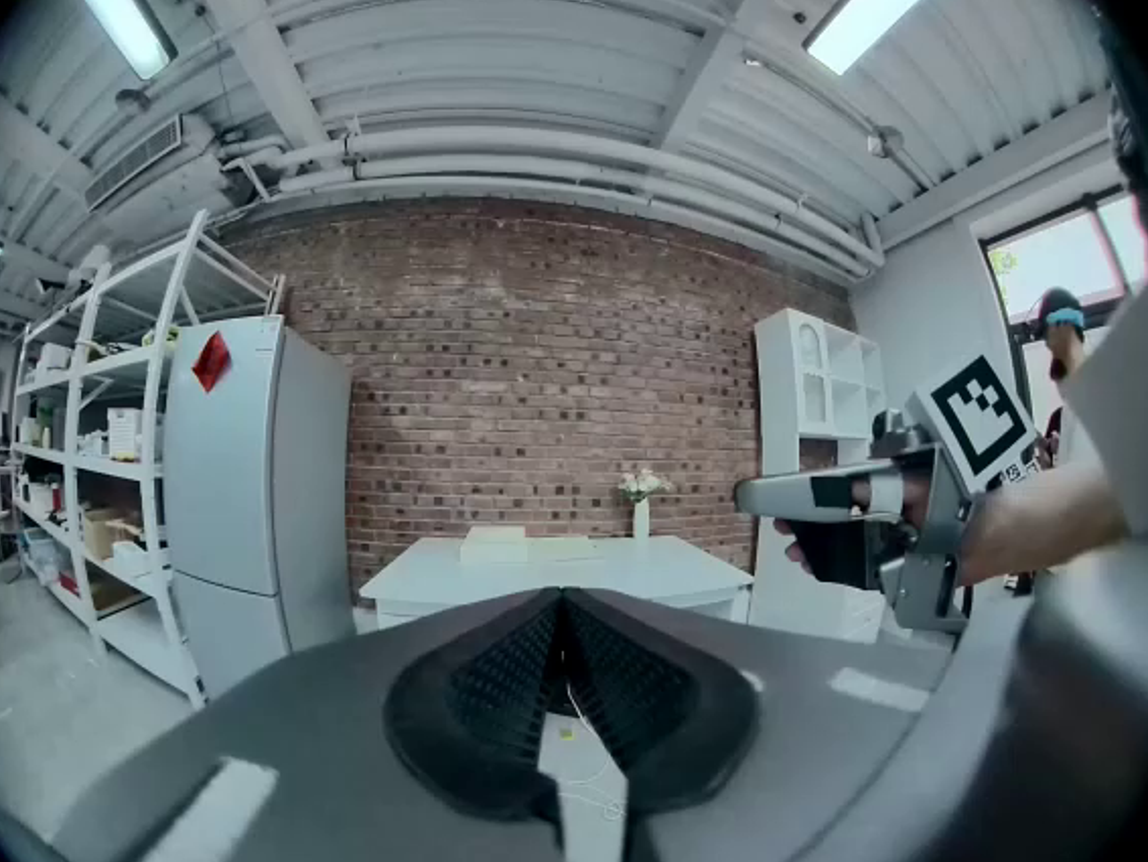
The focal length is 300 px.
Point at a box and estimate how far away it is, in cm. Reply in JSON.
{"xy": [487, 544], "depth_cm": 107.8}
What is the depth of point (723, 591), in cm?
86.2
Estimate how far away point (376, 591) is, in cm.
73.9
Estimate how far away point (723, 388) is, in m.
1.630
